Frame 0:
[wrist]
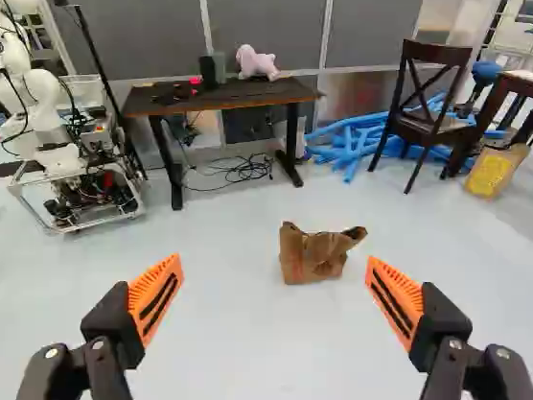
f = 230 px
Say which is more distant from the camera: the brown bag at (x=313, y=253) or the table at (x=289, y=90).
I'd go with the table.
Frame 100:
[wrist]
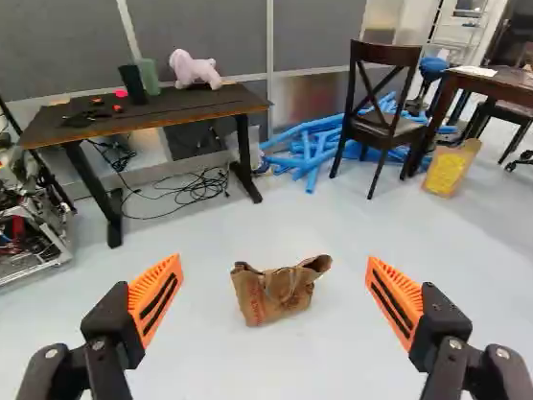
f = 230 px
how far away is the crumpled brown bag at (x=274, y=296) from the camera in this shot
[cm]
I'd estimate 87.7 centimetres.
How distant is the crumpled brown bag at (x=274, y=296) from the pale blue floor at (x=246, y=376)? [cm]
~29.5 centimetres
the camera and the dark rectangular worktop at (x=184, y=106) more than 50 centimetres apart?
yes
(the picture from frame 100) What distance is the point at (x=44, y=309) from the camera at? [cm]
101.3 centimetres, roughly.
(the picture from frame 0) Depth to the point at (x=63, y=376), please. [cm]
Looks like 9.7 centimetres.
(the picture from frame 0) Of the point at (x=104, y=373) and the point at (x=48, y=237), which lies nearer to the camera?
The point at (x=104, y=373) is closer.
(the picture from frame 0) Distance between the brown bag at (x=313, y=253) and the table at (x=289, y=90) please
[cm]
102.7 centimetres or so.
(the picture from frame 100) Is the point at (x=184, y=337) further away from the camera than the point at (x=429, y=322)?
yes
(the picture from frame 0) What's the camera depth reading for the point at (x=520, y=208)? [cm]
Somewhere near 149.1 centimetres.
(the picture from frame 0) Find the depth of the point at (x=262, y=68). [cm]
Estimated at 159.3 centimetres.
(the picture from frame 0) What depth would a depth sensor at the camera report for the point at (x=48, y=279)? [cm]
Maybe 112.5 centimetres.
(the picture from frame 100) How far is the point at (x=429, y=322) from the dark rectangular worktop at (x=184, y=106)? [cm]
Best guess: 132.5 centimetres.
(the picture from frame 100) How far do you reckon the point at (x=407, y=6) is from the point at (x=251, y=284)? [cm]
Roughly 260.2 centimetres in a straight line.
